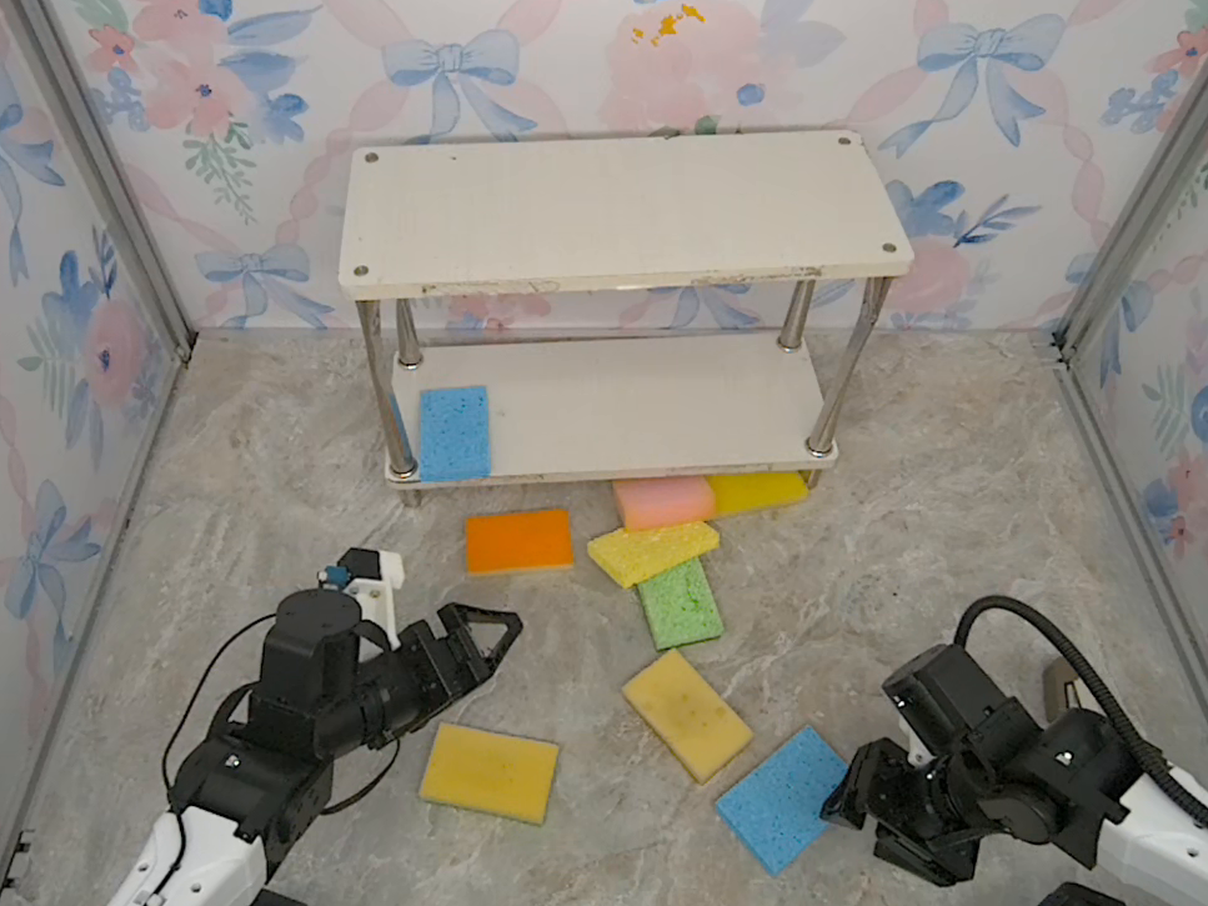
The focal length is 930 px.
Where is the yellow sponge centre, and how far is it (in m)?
(685, 712), 0.893 m
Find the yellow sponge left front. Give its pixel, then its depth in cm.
(511, 776), 85.6 cm
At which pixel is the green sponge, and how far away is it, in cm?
(680, 605), 96.7 cm
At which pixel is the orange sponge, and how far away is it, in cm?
(505, 541), 102.9 cm
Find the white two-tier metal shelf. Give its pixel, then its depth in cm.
(445, 213), 85.1 cm
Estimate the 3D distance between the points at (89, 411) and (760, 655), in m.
0.792
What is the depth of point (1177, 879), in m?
0.520
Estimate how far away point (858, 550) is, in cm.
102.8
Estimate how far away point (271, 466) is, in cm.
110.0
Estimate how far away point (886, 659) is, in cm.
95.0
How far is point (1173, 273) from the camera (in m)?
1.075
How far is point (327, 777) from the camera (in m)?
0.615
